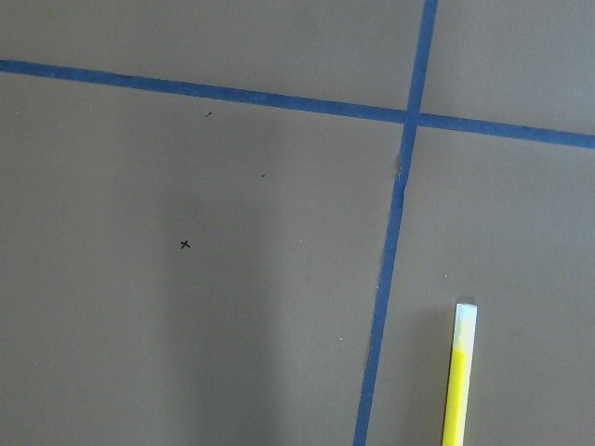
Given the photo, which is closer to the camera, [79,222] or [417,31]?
[417,31]

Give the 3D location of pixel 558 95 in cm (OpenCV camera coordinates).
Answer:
(20.1, -9.8, 33.2)

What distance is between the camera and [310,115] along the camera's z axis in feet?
1.12

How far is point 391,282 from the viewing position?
34.8 cm

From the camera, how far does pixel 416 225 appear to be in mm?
344

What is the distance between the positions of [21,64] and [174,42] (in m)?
0.13

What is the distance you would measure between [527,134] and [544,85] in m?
0.04

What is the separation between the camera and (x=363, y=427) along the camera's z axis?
35.8 centimetres

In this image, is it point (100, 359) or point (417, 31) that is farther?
point (100, 359)

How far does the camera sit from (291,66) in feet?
1.11

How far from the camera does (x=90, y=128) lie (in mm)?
347

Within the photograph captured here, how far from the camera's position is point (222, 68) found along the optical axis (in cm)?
34.0

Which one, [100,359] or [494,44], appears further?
[100,359]

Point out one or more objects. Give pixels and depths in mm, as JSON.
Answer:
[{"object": "table", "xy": [139, 353], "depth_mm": 361}]

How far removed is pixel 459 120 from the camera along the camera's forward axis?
0.34 m

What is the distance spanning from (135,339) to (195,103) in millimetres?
202

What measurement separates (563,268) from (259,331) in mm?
250

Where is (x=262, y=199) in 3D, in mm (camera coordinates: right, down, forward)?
(-29, -18, 347)
